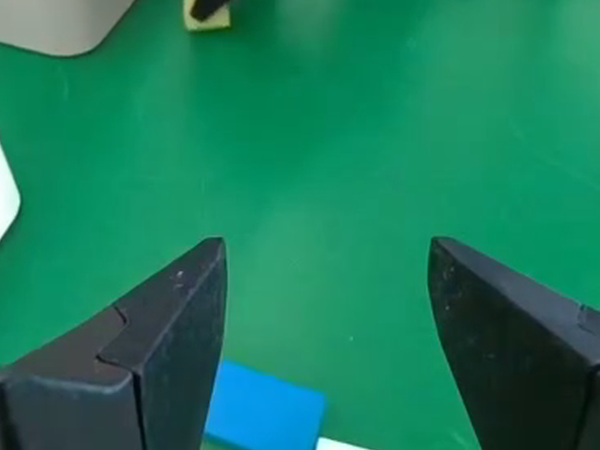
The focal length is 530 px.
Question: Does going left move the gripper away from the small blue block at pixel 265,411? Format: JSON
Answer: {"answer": false}

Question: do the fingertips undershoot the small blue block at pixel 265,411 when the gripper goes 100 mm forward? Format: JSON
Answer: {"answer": false}

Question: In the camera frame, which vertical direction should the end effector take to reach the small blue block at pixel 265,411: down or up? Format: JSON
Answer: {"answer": "down"}

